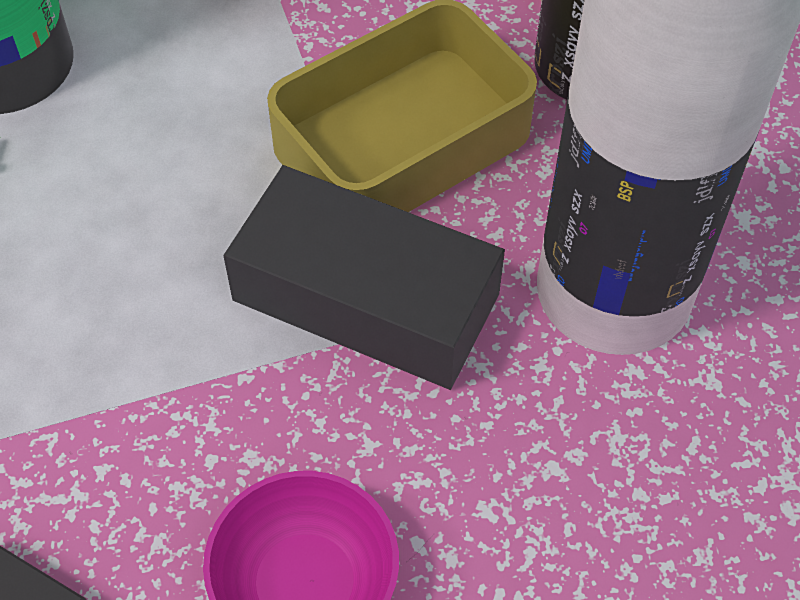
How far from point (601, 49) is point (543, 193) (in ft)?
0.75

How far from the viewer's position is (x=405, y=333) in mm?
650

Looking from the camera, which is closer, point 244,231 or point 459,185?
point 244,231

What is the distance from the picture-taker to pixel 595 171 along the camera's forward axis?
578 mm

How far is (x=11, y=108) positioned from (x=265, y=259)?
0.728 ft

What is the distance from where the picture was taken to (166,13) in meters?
0.83

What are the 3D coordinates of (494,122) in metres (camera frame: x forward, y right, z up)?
(0.727, 0.054, 0.101)

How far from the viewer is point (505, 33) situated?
81.8cm

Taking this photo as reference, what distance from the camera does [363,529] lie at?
621 mm

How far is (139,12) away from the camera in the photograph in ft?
2.71

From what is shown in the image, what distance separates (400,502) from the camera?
645 mm

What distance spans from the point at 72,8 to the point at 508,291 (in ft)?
1.15

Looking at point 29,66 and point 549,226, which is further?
point 29,66

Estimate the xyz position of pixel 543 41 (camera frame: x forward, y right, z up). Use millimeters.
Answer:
(765, 86, 156)

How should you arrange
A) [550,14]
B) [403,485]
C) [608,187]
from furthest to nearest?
[550,14] > [403,485] > [608,187]

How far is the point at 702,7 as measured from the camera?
1.591ft

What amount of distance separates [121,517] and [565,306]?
25.5 cm
